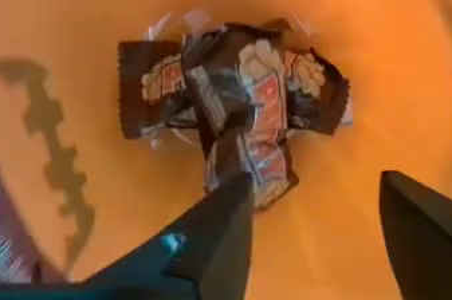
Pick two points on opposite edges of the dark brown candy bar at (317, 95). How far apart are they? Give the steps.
Real size ~ 3.4 cm
Endpoints: (315, 51), (320, 131)
Size in the image = sqrt((320 - 315)**2 + (131 - 51)**2) = 80 px
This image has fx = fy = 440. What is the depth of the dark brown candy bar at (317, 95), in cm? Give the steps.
Depth = focal length * real size / size in the image = 440 * 3.4 / 80 = 18.7 cm
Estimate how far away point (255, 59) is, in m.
0.153
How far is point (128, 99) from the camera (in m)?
0.183
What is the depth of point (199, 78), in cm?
14.8
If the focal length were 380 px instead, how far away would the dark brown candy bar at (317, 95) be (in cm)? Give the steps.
Depth = focal length * real size / size in the image = 380 * 3.4 / 80 = 16.1 cm
